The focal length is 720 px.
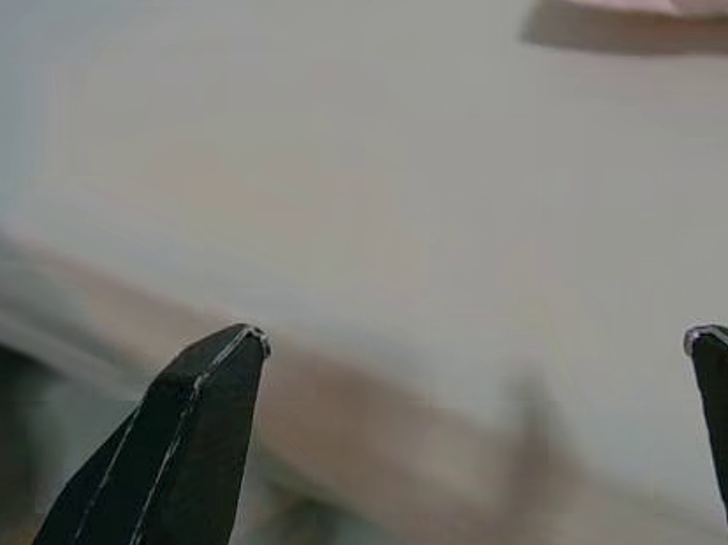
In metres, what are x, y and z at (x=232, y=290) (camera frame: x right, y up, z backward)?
(-0.048, -0.007, -0.273)

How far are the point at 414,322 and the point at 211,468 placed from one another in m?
0.16

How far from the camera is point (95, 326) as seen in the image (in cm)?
30.8

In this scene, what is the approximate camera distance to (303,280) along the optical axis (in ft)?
0.86

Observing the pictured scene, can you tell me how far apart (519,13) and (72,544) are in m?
0.28

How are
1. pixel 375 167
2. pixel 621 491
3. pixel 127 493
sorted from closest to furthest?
pixel 127 493 → pixel 621 491 → pixel 375 167

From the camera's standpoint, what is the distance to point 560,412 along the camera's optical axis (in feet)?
0.73

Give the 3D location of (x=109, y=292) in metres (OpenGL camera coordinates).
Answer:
(-0.103, -0.008, -0.304)

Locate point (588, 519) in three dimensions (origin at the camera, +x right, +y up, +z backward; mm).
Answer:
(72, -80, -226)

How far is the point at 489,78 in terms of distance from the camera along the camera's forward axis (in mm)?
282

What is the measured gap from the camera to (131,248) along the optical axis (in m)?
0.30

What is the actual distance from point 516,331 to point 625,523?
69 mm

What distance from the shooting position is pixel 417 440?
0.25 m

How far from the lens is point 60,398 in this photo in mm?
878

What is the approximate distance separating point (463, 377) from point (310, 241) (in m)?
0.08

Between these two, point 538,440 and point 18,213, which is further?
point 18,213

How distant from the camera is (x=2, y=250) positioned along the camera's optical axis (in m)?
0.32

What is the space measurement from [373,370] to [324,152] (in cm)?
9.1

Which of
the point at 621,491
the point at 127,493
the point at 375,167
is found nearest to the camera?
the point at 127,493

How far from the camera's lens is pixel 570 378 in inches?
8.78

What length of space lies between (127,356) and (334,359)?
10.0cm

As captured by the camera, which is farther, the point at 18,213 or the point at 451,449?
the point at 18,213
